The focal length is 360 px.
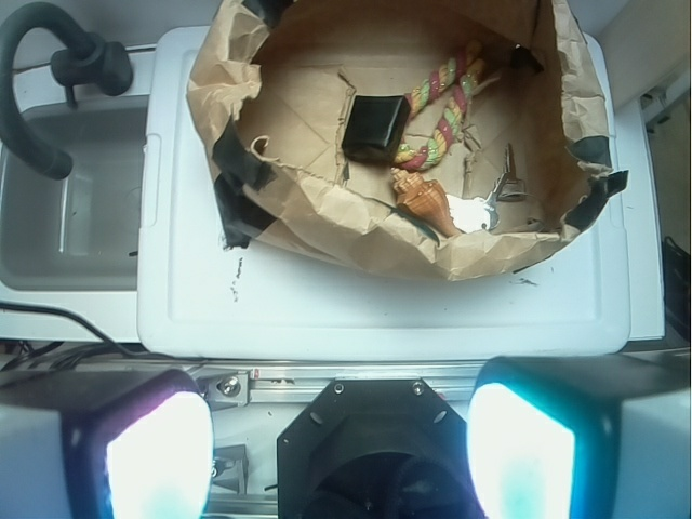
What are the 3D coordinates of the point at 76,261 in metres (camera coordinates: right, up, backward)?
(-0.219, 0.003, -0.298)

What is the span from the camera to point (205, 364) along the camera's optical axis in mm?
281

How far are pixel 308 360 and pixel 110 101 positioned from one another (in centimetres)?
29.0

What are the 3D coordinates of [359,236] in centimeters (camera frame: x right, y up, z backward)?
(1.6, 1.5, -18.6)

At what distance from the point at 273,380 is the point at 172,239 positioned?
140mm

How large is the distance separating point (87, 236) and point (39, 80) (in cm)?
17.1

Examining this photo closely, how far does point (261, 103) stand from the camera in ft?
1.00

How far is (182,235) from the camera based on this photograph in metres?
0.29

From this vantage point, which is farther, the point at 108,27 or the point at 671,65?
the point at 108,27

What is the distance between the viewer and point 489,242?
18.7cm

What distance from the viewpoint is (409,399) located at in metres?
0.26

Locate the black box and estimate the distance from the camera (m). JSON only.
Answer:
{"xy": [378, 127], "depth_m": 0.269}

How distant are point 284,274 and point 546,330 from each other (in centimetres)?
21.9

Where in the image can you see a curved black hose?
[7, 80]

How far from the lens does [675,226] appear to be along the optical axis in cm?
29.6

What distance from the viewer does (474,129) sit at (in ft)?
0.98

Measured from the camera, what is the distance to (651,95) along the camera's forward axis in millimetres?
303

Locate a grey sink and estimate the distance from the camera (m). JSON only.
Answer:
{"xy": [66, 216], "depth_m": 0.303}
